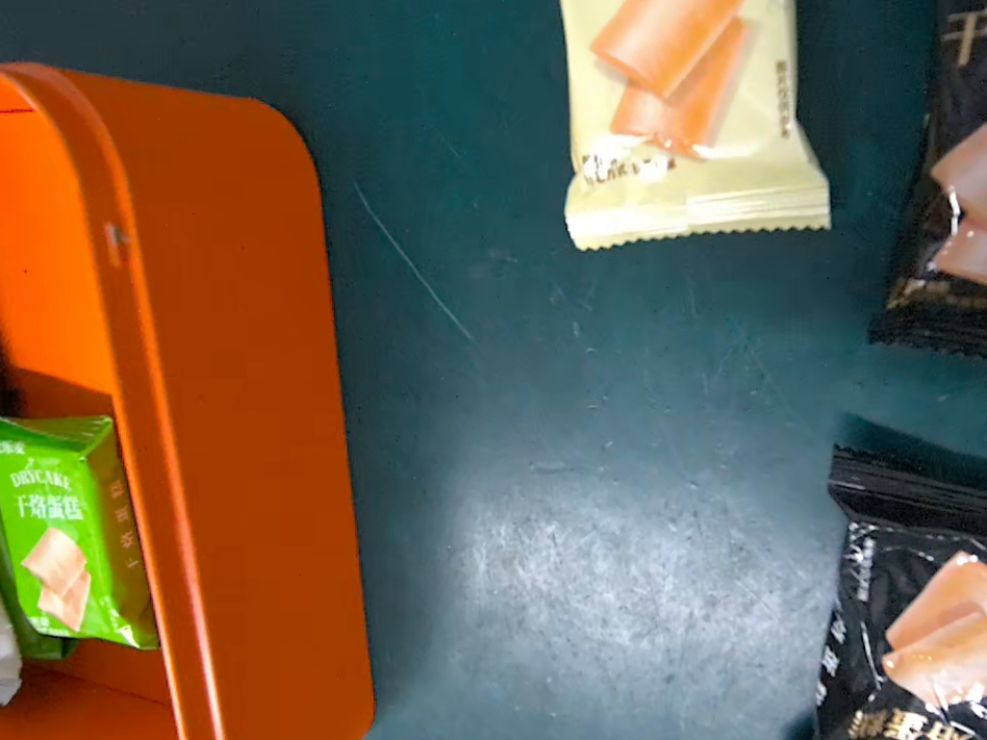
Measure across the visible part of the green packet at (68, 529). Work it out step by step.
Real size ≈ 6.7 cm
Edges: (46, 421), (91, 638)
Size in the image = √((91 − 46)² + (638 − 421)²) = 222 px
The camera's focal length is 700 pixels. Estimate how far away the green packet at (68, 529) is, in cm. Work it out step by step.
Distance = focal length × real size / size in the image = 700 × 6.7 / 222 = 21.1 cm
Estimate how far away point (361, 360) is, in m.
0.193
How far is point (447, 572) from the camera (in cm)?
20.1
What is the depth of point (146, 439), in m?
0.145
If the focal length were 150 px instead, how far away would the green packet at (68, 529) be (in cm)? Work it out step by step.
Distance = focal length × real size / size in the image = 150 × 6.7 / 222 = 4.5 cm
